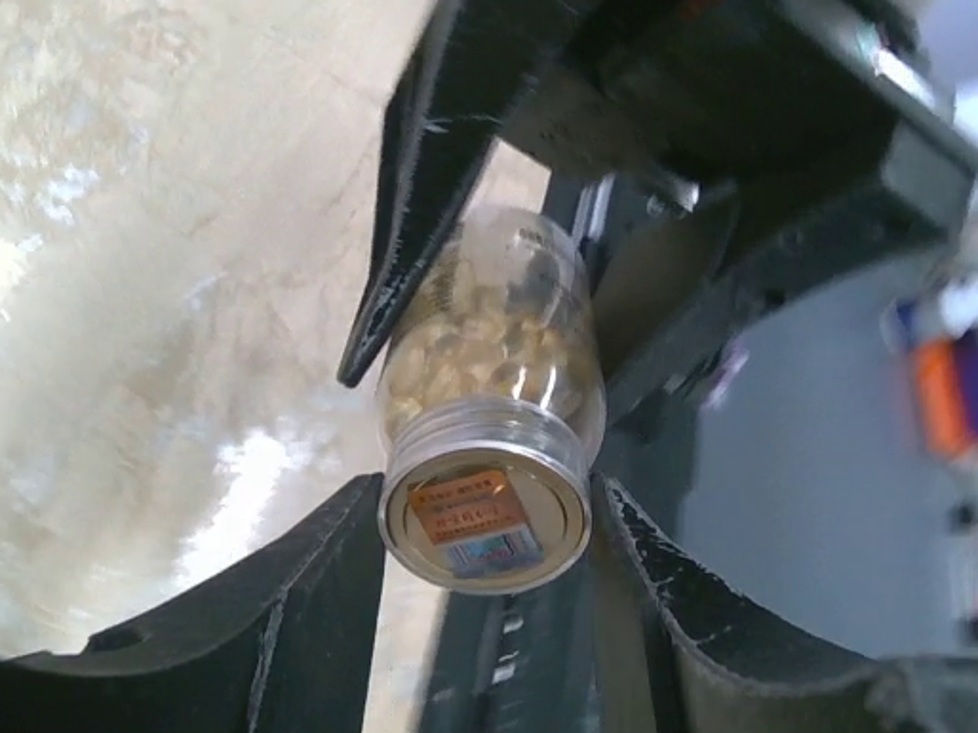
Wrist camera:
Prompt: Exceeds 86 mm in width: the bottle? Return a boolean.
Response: False

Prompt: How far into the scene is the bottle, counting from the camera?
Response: Approx. 145 mm.

